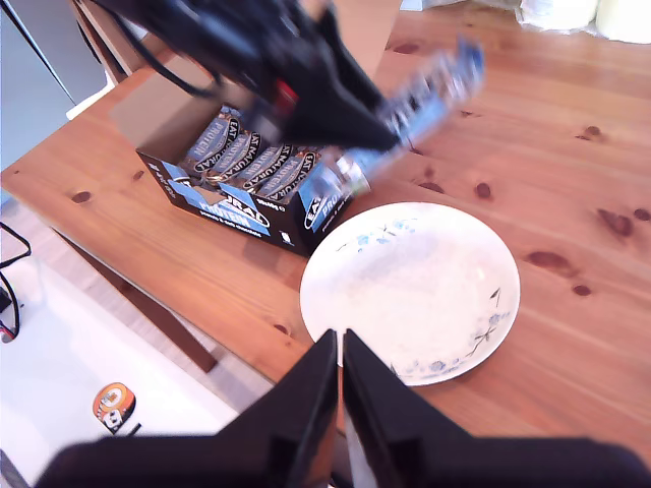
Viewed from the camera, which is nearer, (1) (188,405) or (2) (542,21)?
(1) (188,405)

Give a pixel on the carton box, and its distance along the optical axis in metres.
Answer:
(239, 169), 0.558 metres

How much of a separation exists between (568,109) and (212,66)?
0.47 meters

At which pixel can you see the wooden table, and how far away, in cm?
(570, 153), 51.5 cm

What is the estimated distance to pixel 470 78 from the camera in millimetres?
288

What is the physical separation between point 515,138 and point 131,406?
0.50 meters

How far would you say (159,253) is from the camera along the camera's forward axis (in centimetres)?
55.9

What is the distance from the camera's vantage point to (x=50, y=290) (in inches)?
20.95

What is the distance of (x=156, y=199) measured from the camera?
62.2 cm

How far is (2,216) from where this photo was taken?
1788 mm

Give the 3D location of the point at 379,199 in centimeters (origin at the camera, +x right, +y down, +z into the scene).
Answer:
(5.5, -5.4, 53.2)

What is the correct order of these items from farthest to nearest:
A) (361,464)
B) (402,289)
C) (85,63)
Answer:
(85,63) > (402,289) > (361,464)

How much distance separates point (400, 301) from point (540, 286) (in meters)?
0.13

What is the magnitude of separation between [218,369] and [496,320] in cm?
90.7

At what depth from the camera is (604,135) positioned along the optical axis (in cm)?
52.0

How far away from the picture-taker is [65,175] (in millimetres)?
707

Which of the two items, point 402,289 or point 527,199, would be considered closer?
point 402,289

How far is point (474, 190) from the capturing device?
51.2 centimetres

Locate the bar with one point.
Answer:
[407, 107]

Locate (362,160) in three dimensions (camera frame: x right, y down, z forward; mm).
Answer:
(20, -58, 308)

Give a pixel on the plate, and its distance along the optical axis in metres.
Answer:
(407, 296), 0.439 metres
